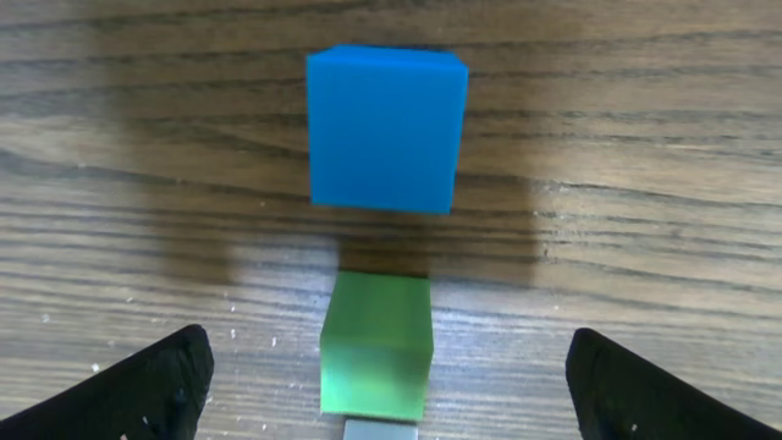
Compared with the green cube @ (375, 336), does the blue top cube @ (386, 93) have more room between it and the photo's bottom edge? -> yes
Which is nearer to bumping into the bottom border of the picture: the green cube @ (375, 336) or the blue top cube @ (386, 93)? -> the green cube
